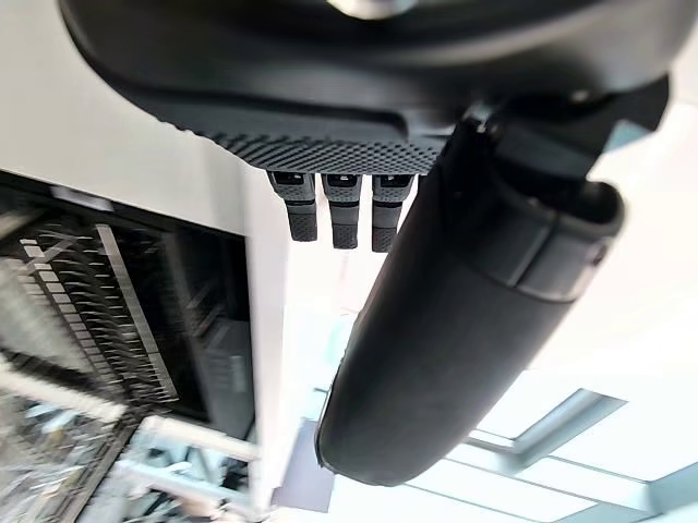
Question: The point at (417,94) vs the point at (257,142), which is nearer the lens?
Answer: point at (417,94)

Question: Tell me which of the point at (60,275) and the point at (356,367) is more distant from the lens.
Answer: point at (60,275)

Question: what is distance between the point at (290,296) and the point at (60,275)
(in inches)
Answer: 13.8

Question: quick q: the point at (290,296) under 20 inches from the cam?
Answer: Yes

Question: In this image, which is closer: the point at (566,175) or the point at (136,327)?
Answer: point at (566,175)

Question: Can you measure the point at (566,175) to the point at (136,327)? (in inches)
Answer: 23.9

